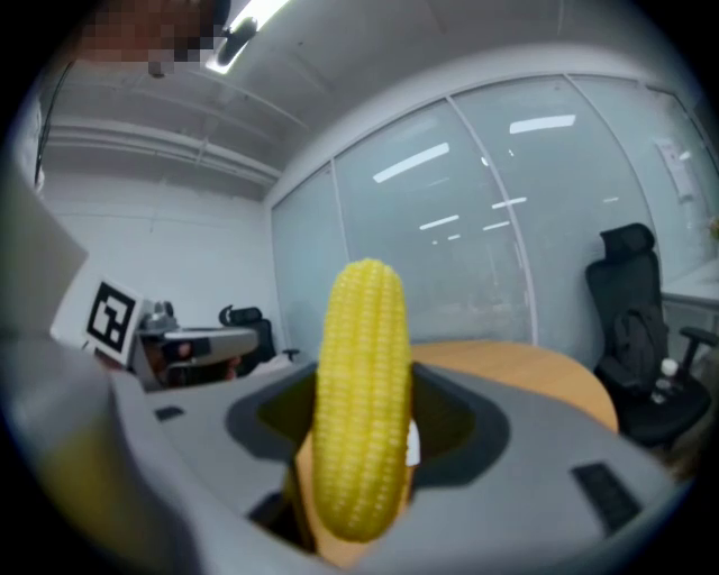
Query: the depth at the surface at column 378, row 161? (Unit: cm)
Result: 109.2 cm
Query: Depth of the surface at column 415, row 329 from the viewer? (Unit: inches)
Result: 39.9 in
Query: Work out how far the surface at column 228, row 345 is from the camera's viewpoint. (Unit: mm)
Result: 143 mm
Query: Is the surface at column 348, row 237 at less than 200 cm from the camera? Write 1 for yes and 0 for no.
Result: 1
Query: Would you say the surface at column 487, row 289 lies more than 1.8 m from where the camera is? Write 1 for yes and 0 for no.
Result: 0
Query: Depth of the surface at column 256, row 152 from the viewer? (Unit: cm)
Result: 188.1 cm
